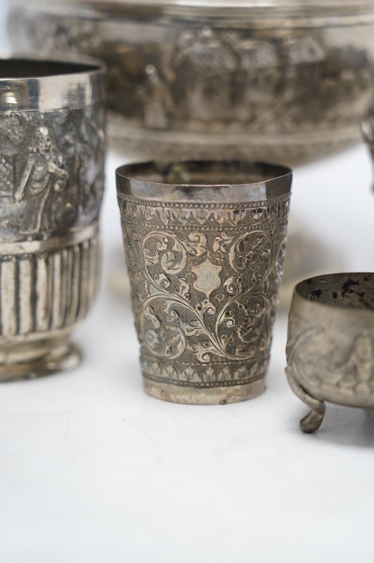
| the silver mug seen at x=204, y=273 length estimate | 3.6 inches |
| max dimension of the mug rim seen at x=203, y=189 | 2.5 inches |
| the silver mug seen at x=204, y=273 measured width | 2.2 inches |
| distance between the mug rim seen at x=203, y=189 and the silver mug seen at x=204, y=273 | 1.2 inches |
